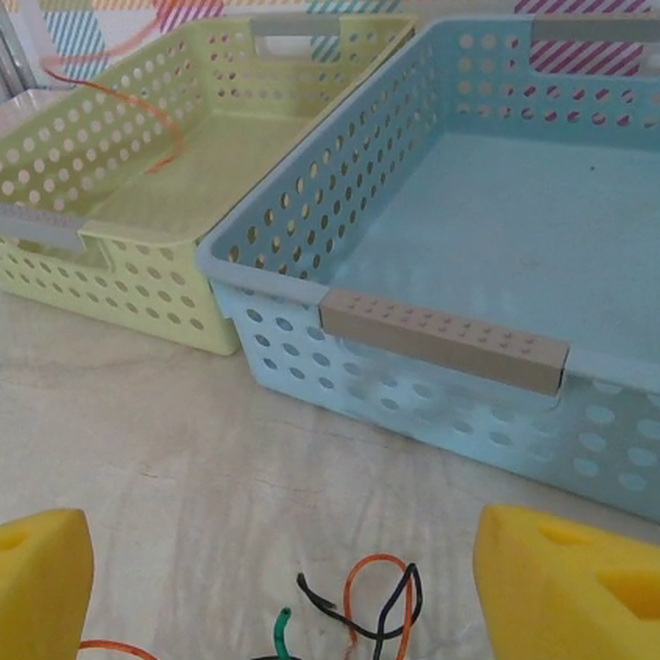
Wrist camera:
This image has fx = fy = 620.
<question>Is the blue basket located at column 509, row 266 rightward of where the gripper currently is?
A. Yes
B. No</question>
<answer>A</answer>
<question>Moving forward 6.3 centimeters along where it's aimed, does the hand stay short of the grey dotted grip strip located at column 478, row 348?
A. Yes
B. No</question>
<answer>A</answer>
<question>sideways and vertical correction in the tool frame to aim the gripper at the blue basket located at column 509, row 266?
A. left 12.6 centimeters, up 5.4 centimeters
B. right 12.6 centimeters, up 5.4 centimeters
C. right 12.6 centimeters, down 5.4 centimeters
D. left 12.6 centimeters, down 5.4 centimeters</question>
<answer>C</answer>
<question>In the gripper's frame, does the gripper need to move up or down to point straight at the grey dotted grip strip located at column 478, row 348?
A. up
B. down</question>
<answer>B</answer>
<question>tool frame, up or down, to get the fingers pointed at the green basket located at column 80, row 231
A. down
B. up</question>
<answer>A</answer>
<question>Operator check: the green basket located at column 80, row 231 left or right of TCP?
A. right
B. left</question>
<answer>B</answer>
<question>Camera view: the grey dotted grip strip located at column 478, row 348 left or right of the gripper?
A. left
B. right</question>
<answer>B</answer>
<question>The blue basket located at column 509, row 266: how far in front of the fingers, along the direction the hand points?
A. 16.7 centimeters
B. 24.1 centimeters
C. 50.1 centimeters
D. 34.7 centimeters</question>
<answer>B</answer>
